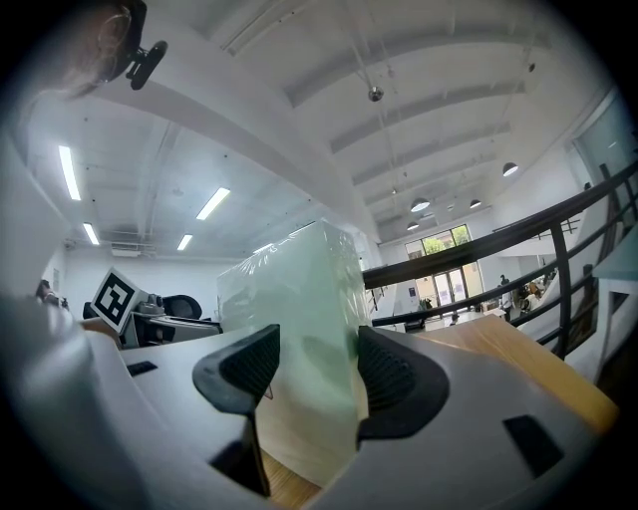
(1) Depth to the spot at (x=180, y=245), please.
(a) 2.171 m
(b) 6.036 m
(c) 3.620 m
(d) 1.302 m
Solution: (c) 3.620 m
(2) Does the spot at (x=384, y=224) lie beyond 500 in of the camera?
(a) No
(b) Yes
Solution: (a) No
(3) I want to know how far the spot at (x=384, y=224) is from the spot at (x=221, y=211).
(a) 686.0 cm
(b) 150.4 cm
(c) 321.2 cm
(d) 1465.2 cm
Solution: (a) 686.0 cm
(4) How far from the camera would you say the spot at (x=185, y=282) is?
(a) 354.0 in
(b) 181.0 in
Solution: (b) 181.0 in
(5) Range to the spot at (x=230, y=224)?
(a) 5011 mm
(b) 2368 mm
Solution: (a) 5011 mm
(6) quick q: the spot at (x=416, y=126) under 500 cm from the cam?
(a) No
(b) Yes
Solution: (b) Yes
